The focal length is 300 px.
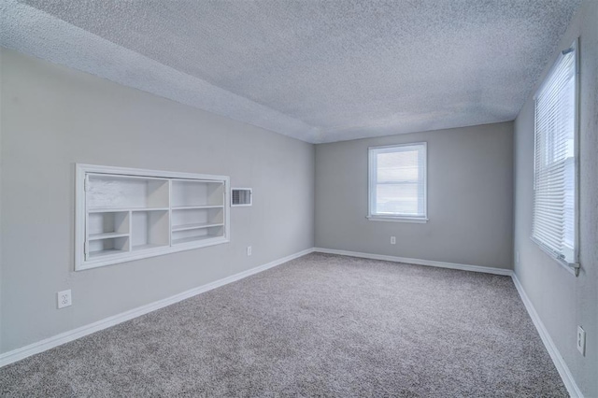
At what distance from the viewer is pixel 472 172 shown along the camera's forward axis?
4.46 metres

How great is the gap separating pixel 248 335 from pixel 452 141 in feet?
13.4

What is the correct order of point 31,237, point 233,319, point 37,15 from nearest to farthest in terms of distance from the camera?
point 37,15
point 31,237
point 233,319

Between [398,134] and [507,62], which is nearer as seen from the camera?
[507,62]

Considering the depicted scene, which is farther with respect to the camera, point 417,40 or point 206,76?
point 206,76

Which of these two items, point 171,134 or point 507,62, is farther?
point 171,134

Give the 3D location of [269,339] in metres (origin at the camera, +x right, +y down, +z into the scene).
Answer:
(-0.23, 1.12, 2.37)

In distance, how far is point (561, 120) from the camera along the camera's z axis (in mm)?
2062

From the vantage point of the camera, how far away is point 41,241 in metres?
2.26

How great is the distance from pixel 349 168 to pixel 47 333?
4608 millimetres

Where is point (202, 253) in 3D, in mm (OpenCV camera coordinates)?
(-1152, 651, 3555)

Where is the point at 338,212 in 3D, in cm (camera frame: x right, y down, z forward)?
(75, 26, 565)

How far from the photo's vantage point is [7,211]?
2088mm

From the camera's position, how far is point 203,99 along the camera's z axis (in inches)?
129

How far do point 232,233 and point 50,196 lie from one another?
6.64 ft

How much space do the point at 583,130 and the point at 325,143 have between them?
4.30m

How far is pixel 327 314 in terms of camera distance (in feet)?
9.41

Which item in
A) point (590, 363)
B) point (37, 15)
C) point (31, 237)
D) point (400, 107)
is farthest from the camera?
point (400, 107)

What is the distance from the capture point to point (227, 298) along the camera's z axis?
3.29 meters

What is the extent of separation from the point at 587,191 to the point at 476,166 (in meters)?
3.11

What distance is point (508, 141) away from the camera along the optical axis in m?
4.22

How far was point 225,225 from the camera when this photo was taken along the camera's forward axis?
387 cm

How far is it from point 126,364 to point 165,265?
1222 millimetres
